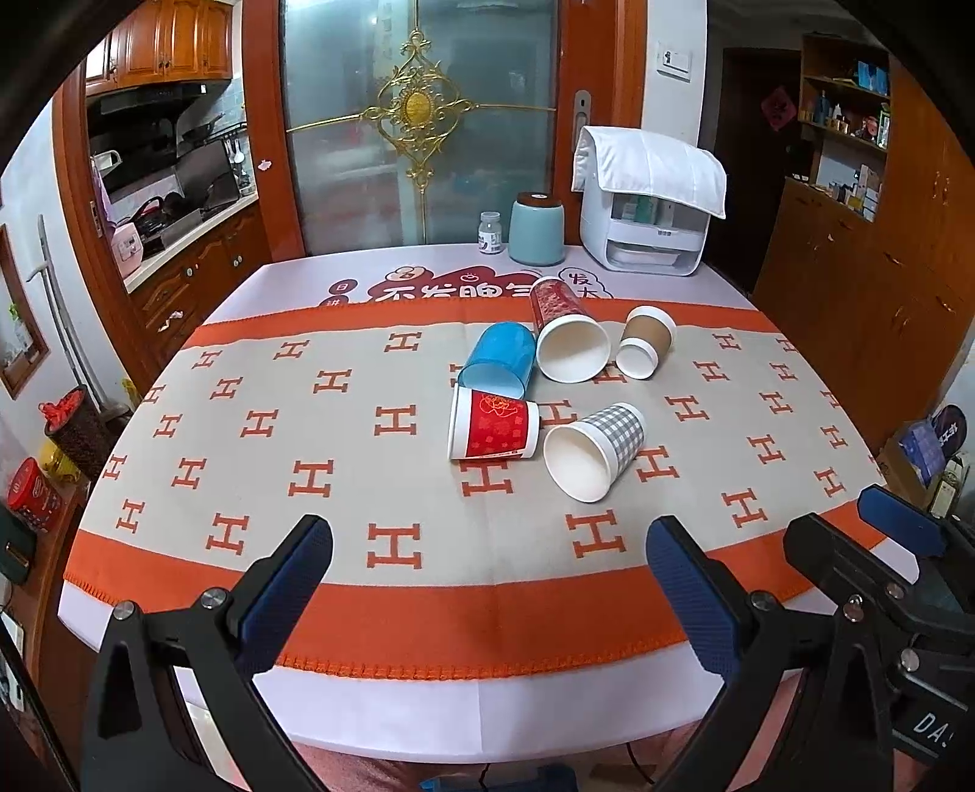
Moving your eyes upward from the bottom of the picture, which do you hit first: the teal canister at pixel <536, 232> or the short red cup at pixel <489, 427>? the short red cup
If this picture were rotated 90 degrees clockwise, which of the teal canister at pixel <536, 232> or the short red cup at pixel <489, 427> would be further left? the short red cup
